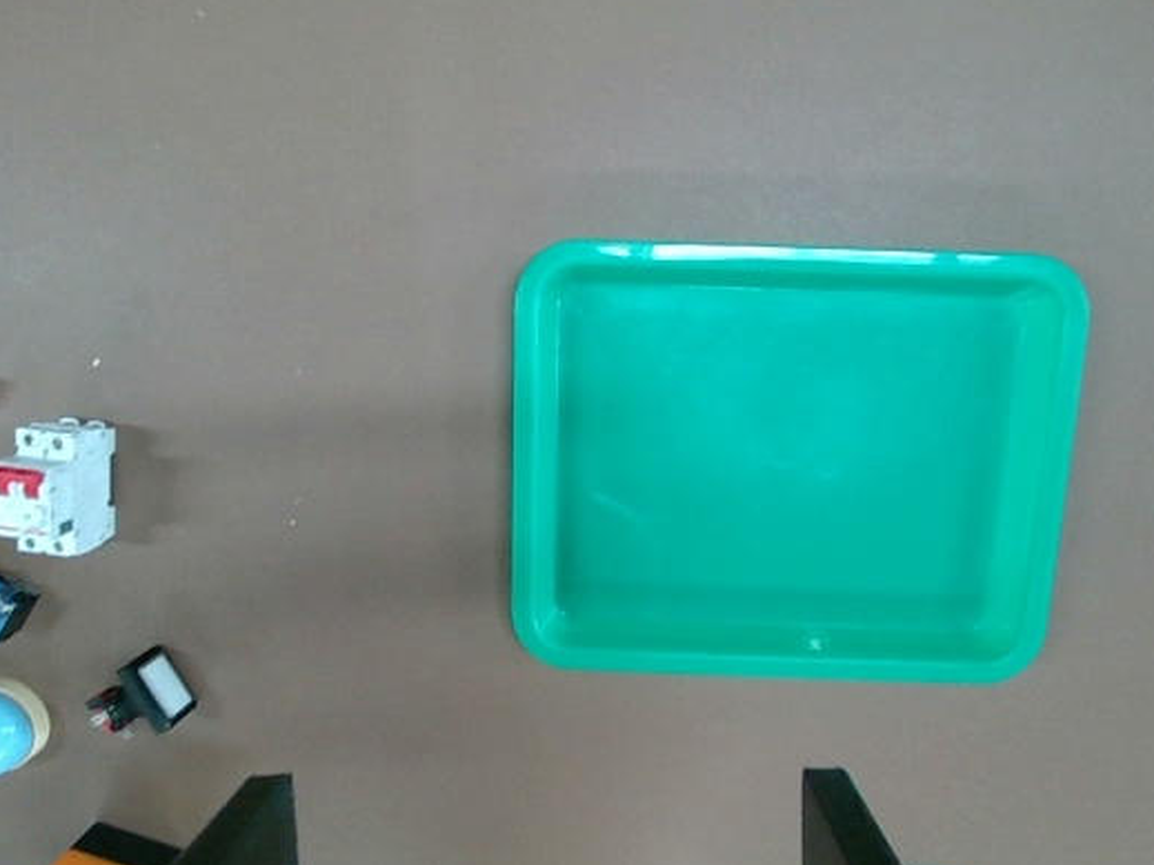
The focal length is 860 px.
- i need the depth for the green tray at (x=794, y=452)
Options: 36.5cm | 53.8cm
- 53.8cm
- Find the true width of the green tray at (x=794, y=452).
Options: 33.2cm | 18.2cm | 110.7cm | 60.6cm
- 33.2cm
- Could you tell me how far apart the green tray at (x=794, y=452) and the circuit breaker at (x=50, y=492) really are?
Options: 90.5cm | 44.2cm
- 44.2cm
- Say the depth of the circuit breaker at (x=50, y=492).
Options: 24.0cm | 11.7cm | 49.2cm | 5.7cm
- 49.2cm
